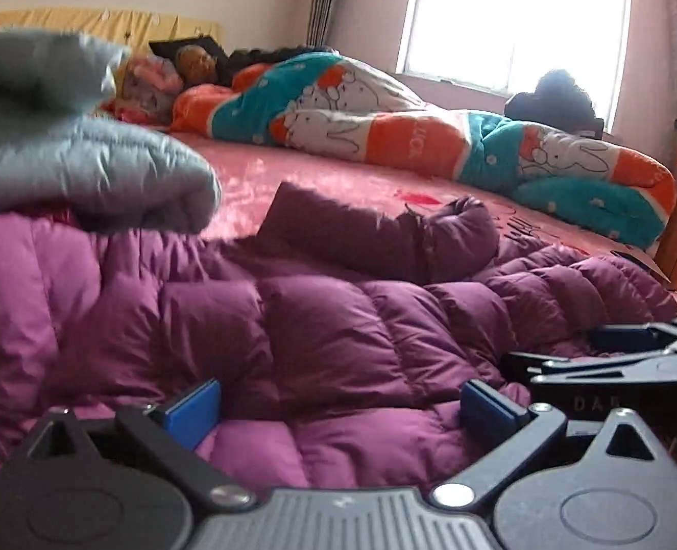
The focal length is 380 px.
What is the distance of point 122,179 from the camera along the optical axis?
209mm

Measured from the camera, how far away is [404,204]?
50.9 centimetres

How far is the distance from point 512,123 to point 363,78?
1.284 feet

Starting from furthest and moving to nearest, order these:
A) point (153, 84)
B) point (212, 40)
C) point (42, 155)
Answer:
point (212, 40)
point (153, 84)
point (42, 155)

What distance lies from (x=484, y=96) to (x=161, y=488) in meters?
2.260

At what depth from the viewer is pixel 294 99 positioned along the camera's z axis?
855 mm

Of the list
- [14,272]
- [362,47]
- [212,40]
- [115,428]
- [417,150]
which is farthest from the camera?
[362,47]

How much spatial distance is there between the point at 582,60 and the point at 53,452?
2.390 metres

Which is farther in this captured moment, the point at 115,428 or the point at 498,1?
the point at 498,1

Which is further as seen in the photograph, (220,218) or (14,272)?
(220,218)

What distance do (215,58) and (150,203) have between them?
134.3 cm

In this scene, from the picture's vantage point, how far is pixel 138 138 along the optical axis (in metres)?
0.225

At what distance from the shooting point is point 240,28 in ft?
5.857

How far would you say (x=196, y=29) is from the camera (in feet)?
5.040

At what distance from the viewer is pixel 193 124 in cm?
89.0

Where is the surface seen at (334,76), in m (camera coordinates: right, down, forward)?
(-0.012, -0.502, 0.878)

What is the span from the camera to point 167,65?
4.006ft

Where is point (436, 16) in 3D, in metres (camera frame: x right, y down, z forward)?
(0.568, -1.535, 1.825)

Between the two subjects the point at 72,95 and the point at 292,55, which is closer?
the point at 72,95

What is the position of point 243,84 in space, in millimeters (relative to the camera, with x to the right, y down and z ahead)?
(-320, -648, 1157)

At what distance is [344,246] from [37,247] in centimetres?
18.3

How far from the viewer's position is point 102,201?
0.199 meters

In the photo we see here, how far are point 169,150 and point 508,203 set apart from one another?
642mm
